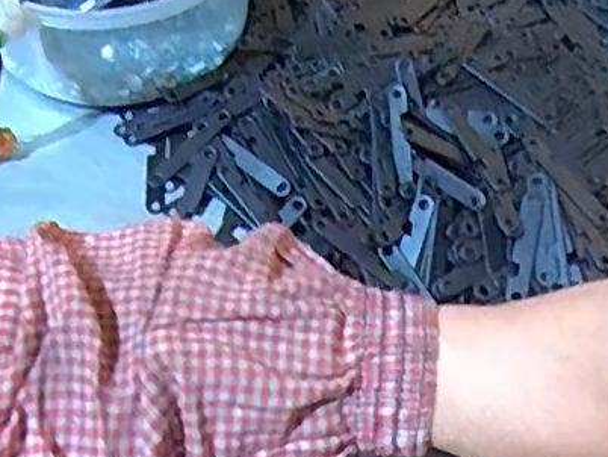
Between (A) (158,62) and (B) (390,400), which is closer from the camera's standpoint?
(B) (390,400)

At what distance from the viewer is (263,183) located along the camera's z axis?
1.297 feet

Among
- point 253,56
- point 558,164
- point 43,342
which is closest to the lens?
point 43,342

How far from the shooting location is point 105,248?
310mm

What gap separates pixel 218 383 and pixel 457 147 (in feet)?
0.611

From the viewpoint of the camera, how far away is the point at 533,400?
27.3cm

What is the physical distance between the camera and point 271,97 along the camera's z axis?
417 millimetres

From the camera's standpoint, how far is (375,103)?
1.329ft

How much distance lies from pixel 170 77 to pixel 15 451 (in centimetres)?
20.9

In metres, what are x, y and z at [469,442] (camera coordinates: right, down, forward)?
(0.051, 0.067, 0.281)

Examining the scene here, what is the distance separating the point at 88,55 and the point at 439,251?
7.40 inches

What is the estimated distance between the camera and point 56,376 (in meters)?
0.275

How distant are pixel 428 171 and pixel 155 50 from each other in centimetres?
14.9

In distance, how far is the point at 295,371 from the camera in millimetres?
271

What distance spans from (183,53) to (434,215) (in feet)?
0.492

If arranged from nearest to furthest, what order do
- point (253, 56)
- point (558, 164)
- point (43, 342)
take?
point (43, 342) → point (558, 164) → point (253, 56)

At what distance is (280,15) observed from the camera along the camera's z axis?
456mm

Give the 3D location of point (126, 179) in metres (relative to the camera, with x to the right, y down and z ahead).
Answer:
(-0.086, -0.024, 0.409)

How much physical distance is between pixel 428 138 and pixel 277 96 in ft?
0.248

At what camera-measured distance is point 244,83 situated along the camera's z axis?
42.4 cm

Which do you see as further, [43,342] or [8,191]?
[8,191]

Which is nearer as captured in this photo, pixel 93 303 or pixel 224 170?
pixel 93 303

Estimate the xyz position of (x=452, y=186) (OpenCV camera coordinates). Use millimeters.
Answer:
(63, -18, 385)
